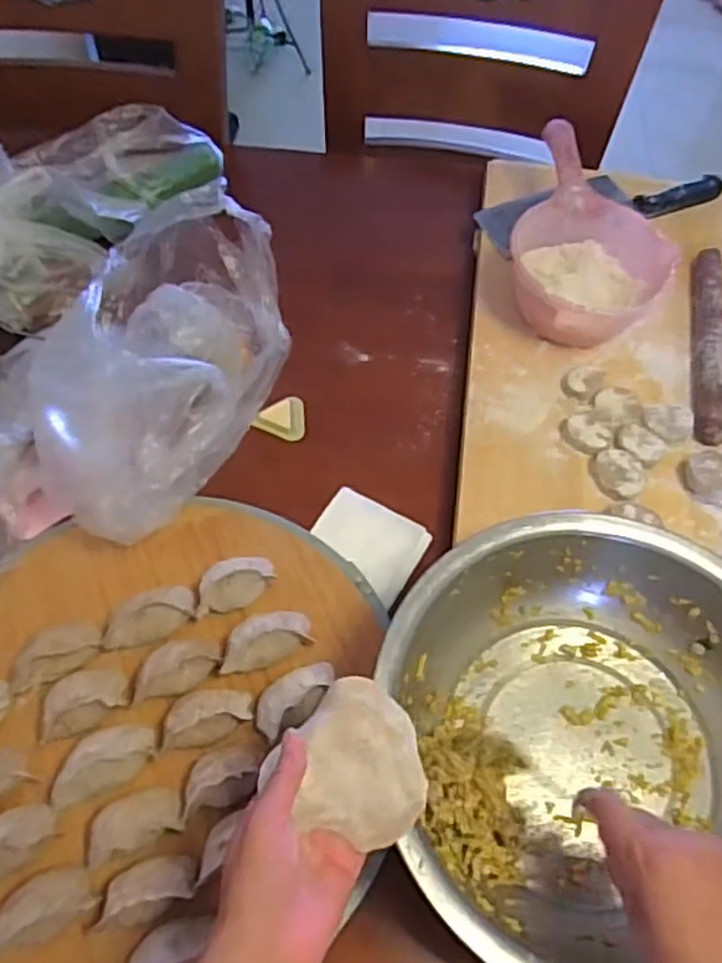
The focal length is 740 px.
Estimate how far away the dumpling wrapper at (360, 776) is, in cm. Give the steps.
Edge pixels: (362, 677), (362, 854)
Real size ≈ 10.6 cm
Size in pixels = 854 − 677 = 177 px
Distance from the camera = focal length × real size / size in pixels = 740 × 10.6 / 177 = 44.3 cm
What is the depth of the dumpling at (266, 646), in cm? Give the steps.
Edge pixels: (220, 666), (313, 641)
Real size ≈ 7.7 cm
Size in pixels = √((313 − 220)² + (666 − 641)²) = 96 px
Distance from the camera = focal length × real size / size in pixels = 740 × 7.7 / 96 = 59.4 cm
